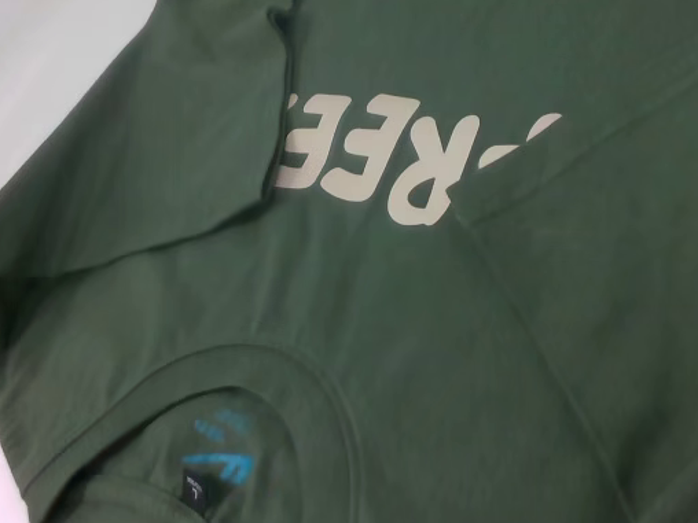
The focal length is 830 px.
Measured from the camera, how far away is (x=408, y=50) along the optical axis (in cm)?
39.0

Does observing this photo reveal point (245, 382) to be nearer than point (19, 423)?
Yes

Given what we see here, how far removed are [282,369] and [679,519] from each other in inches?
6.60

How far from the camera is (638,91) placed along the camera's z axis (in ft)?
0.984

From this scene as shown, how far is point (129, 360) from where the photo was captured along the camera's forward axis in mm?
401

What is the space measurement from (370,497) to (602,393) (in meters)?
0.087

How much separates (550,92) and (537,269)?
0.261ft

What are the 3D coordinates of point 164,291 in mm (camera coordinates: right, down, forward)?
(-90, 15, 411)

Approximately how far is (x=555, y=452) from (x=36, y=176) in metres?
0.343

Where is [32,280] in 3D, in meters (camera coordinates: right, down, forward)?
(-0.182, 0.011, 0.489)

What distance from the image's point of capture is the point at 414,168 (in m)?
0.350

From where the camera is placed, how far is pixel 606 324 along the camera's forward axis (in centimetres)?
26.3

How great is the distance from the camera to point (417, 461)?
28.0 centimetres

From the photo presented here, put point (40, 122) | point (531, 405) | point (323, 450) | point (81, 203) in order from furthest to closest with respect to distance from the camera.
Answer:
point (40, 122) → point (81, 203) → point (323, 450) → point (531, 405)

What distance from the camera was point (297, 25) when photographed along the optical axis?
1.503ft

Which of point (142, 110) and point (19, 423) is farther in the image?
point (142, 110)

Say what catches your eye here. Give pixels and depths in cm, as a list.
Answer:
- shirt [591,339]: 26.3 cm

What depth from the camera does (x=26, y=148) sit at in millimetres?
582
